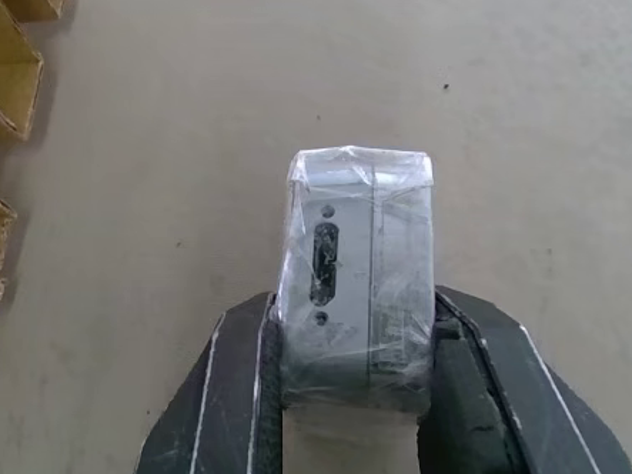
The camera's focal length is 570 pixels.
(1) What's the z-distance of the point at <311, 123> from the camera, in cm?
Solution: Its depth is about 13.9 centimeters.
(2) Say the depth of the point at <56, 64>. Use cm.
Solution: The point at <56, 64> sits about 15.5 centimeters away.
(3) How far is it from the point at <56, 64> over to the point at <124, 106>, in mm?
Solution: About 28 millimeters, straight-line.
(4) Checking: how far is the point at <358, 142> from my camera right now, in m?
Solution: It's 0.136 meters away.
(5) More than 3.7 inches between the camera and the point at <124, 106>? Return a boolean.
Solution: true
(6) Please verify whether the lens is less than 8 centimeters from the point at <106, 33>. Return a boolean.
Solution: false
